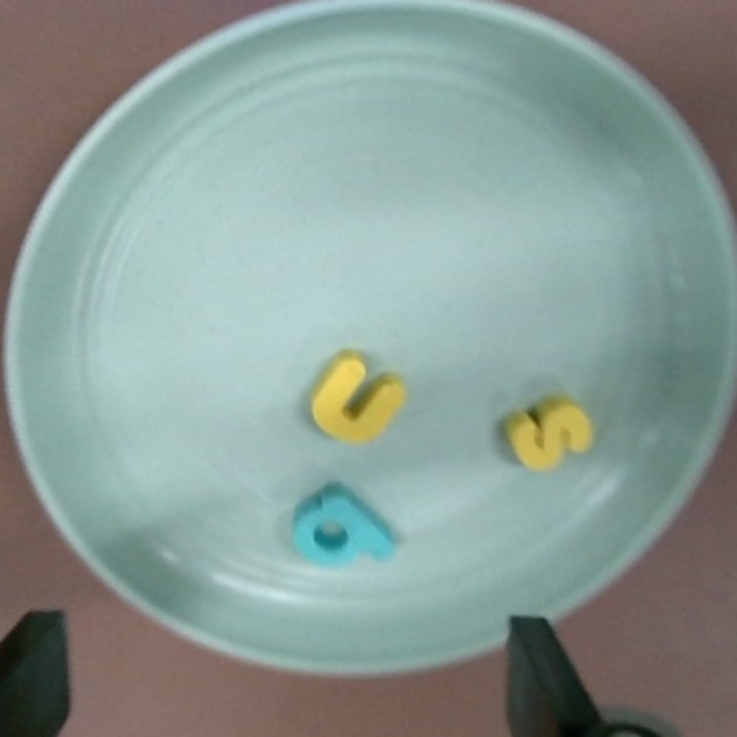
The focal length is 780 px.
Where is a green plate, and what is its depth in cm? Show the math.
Location: (201, 169)
Opposite edges: (34, 487), (714, 176)
Size in the image = sqrt((714 - 34)^2 + (487 - 176)^2) = 748 px
Real size ≈ 19.6 cm
Distance from the camera = focal length * real size / size in the image = 780 * 19.6 / 748 = 20.4 cm
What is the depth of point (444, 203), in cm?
21.3
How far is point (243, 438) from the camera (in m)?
0.23
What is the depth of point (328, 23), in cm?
18.0
